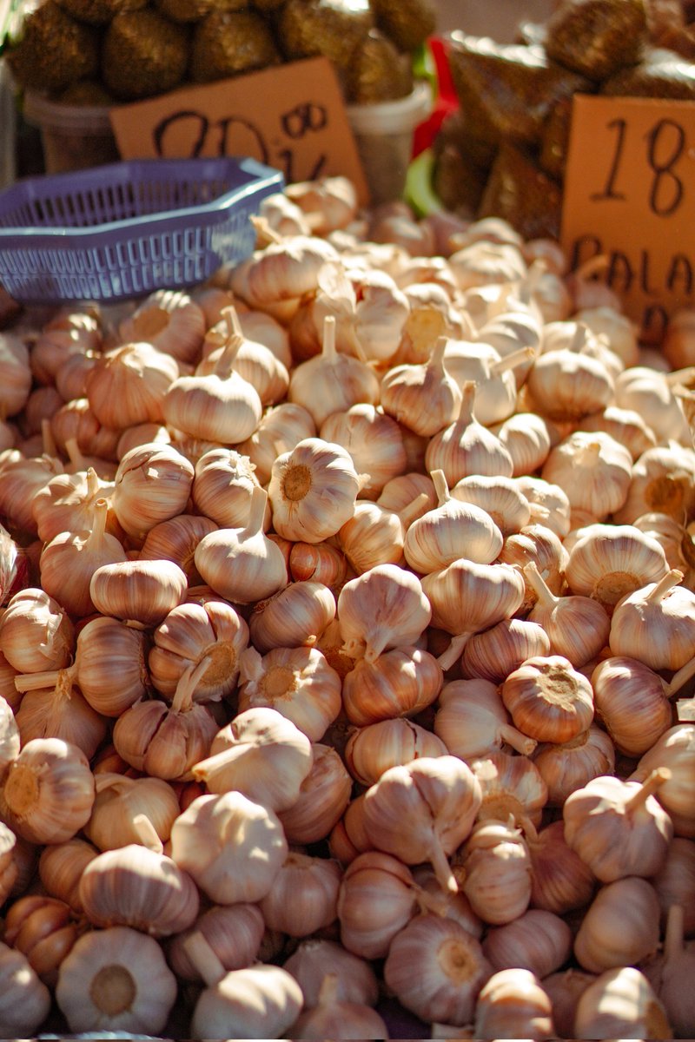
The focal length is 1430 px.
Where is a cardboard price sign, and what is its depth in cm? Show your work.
Position in the image: (251, 122)
Edge pixels: (111, 120), (349, 124)
Apparent size = sqrt((349 - 111)^2 + (124 - 120)^2) = 238 px
Actual size: about 17.5 cm
Distance = focal length * actual size / apparent size = 1430 * 17.5 / 238 = 105.1 cm
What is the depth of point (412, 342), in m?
0.855
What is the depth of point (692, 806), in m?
0.697
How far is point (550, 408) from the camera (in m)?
0.873
